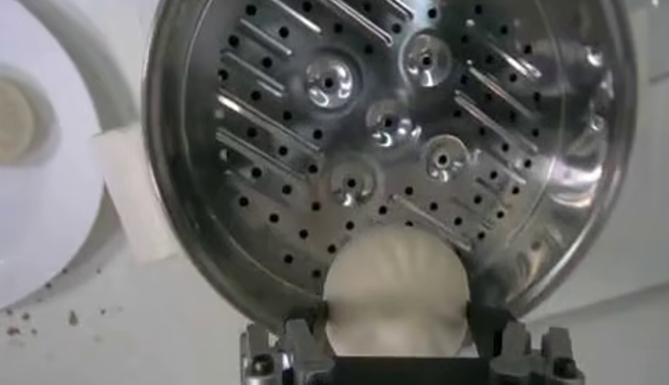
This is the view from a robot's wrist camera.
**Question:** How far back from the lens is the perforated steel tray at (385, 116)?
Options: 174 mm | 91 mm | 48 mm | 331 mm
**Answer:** 331 mm

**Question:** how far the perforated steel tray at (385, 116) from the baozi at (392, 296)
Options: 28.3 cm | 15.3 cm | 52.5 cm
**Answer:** 15.3 cm

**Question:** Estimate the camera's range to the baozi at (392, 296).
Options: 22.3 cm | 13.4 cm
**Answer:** 22.3 cm

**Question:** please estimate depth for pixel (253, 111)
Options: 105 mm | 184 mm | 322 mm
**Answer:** 322 mm

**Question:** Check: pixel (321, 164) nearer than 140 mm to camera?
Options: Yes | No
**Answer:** No

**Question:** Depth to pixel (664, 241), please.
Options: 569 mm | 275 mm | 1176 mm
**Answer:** 569 mm

